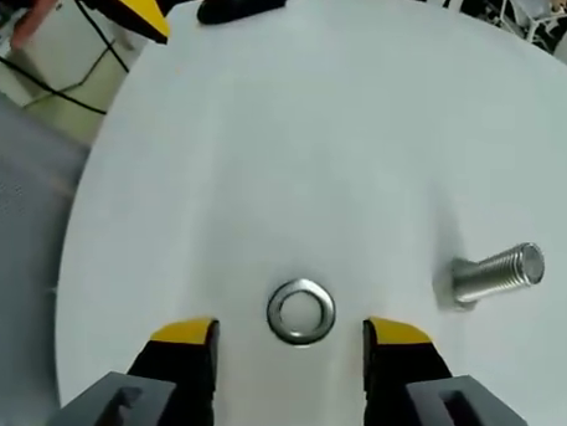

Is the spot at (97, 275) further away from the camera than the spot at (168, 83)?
no
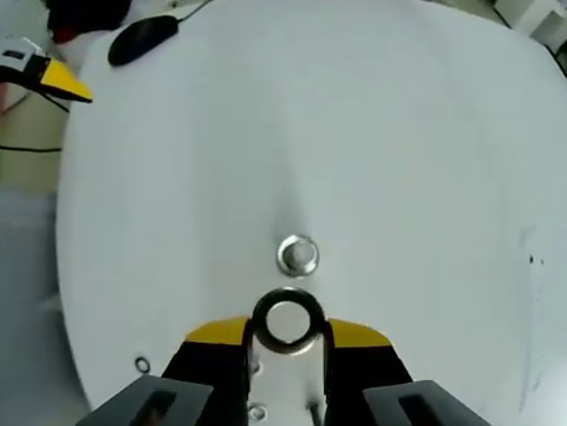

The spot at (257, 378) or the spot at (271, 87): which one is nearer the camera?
the spot at (257, 378)
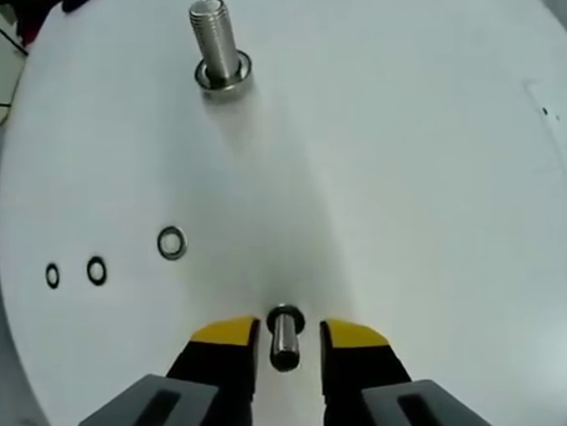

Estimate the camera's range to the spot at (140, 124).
6.0 inches
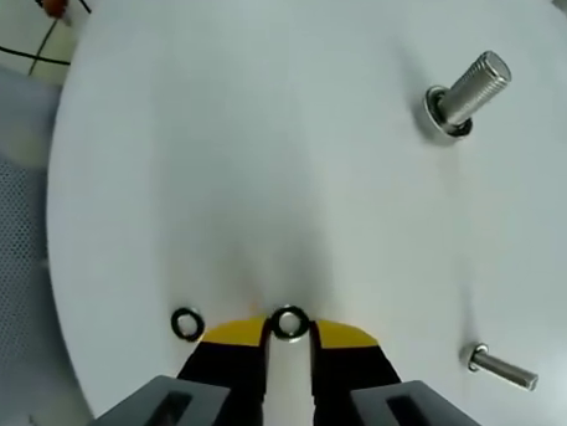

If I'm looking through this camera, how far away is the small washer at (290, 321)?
4.8 inches
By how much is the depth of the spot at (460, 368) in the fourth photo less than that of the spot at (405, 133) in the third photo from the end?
5.4 inches
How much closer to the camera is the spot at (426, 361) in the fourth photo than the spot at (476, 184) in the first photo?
1.3 inches
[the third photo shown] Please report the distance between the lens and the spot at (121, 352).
4.9 inches
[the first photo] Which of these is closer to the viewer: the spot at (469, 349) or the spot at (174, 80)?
the spot at (469, 349)
